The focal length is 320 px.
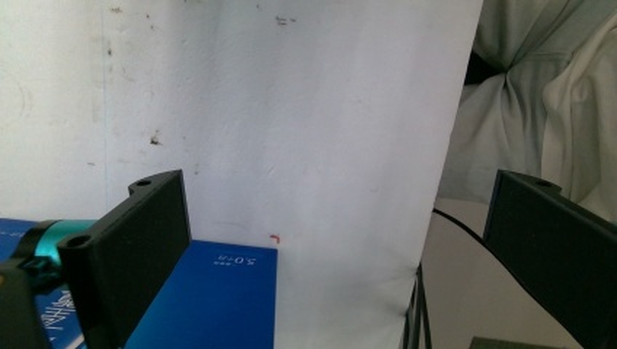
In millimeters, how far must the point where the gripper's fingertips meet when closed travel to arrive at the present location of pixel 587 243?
69

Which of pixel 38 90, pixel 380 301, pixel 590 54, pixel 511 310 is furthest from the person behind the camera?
pixel 511 310

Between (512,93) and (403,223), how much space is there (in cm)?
26.9

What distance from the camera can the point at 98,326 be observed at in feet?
0.20

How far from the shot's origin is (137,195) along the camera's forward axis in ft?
0.26

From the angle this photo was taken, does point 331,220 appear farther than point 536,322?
No

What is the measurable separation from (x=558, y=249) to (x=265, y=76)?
232 mm

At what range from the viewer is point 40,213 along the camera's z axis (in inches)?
10.80

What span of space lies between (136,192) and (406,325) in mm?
325

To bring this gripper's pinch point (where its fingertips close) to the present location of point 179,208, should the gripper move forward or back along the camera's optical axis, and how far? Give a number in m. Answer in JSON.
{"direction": "back", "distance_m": 0.020}

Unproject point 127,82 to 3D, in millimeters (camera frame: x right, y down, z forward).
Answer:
(-146, -75, 253)

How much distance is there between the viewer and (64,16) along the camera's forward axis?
0.783ft

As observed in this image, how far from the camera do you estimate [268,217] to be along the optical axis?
0.29 metres

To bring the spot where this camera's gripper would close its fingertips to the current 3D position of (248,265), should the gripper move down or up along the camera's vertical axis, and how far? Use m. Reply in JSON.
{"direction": "down", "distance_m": 0.068}

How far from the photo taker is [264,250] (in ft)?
0.95

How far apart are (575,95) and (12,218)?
611mm

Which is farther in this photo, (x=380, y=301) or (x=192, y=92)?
(x=380, y=301)

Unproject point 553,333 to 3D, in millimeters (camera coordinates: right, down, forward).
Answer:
(916, 596, 1172)

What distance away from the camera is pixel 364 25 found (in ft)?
0.84

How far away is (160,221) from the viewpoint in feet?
0.27

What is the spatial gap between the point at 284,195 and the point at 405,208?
0.12 meters

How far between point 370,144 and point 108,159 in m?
0.23

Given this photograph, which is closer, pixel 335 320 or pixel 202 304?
pixel 202 304

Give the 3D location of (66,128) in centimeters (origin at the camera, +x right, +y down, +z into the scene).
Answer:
(-20.0, -3.8, 25.8)

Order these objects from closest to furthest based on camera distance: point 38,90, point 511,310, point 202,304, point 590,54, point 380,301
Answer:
point 202,304 → point 38,90 → point 380,301 → point 590,54 → point 511,310

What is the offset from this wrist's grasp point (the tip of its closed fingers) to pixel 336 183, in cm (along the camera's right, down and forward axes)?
(1.6, 0.1, 17.4)

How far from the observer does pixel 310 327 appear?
1.066ft
